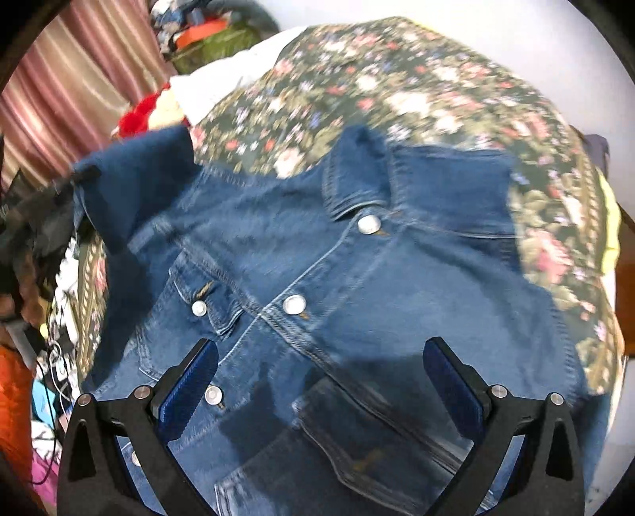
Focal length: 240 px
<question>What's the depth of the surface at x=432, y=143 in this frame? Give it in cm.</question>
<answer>It's 21.1 cm away.</answer>
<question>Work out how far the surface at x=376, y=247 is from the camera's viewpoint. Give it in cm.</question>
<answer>Roughly 20.6 cm.</answer>
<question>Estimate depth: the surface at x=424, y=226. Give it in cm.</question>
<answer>19.4 cm.</answer>
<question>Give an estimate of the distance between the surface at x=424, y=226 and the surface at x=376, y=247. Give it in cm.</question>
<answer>Somewhere around 4.6 cm.</answer>
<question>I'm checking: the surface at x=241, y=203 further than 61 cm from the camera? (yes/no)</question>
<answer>No.</answer>
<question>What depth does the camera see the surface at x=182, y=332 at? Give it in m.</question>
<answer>Somewhere near 0.238 m.</answer>
